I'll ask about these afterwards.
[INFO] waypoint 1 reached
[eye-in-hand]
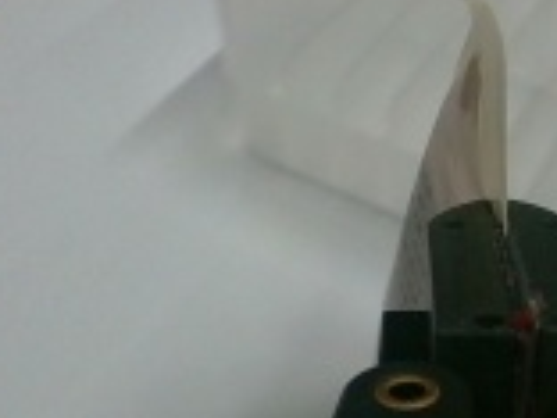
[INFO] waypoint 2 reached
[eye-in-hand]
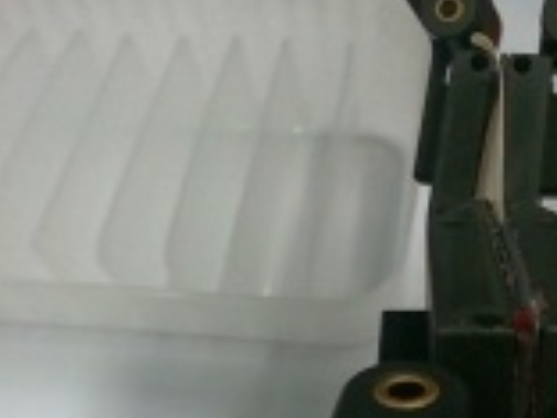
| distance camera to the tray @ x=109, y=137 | 36.9 cm |
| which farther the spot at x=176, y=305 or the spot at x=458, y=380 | the spot at x=176, y=305 |
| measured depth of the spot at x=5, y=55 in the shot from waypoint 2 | 40.0 cm |
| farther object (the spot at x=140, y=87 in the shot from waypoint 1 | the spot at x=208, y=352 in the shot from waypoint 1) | the spot at x=140, y=87 in the shot from waypoint 1 |
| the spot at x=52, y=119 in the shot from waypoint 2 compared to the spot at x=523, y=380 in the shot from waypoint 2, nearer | the spot at x=523, y=380 in the shot from waypoint 2 |
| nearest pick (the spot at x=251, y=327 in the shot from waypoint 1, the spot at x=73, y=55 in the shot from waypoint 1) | the spot at x=251, y=327 in the shot from waypoint 1 |
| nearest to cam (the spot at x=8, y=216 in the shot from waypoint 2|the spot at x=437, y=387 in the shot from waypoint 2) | the spot at x=437, y=387 in the shot from waypoint 2 |
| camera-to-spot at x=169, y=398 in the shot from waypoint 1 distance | 29.9 cm |
